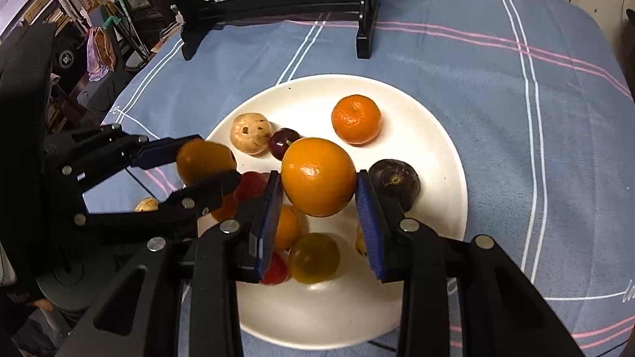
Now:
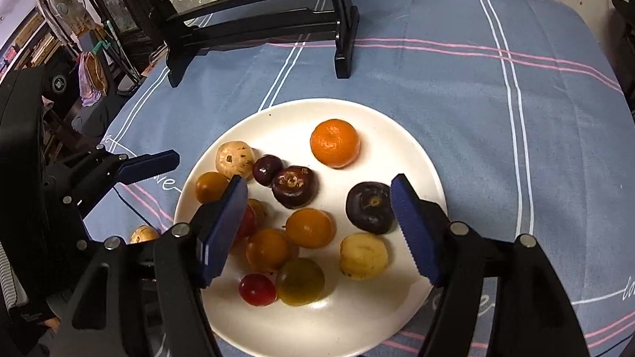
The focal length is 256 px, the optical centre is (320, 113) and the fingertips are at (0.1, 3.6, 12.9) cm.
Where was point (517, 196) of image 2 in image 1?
[531, 185]
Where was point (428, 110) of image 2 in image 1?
[448, 94]
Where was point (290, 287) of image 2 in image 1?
[303, 265]
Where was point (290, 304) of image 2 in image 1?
[302, 283]
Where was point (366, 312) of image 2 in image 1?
[381, 294]
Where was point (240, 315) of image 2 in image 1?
[247, 294]
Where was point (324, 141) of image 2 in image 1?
[347, 115]
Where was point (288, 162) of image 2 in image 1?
[306, 137]
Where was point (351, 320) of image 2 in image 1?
[364, 301]
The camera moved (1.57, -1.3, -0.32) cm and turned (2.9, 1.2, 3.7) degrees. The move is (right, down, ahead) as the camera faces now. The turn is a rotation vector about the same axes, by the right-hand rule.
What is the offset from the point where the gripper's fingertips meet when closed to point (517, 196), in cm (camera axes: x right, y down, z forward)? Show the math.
Match in image 1: (531, 185)
Lens distortion: too large to triangulate
Depth: about 16.8 cm
Right of the camera: about 17.4 cm
Down from the camera: about 7.4 cm
From the fingertips = (right, down, depth) - fingertips = (17.4, 7.4, 16.8) - (0.1, 3.6, 12.9) = (17.3, 3.8, 3.9) cm
Between the fingers? no
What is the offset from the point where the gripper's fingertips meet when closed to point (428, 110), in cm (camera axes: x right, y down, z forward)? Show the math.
Match in image 1: (448, 94)
Lens distortion: too large to triangulate
Depth: about 25.6 cm
Right of the camera: about 11.5 cm
Down from the camera: about -0.3 cm
From the fingertips = (right, down, depth) - fingertips = (11.5, -0.3, 25.6) - (0.1, 3.6, 12.9) = (11.4, -3.9, 12.7) cm
Between the fingers? no
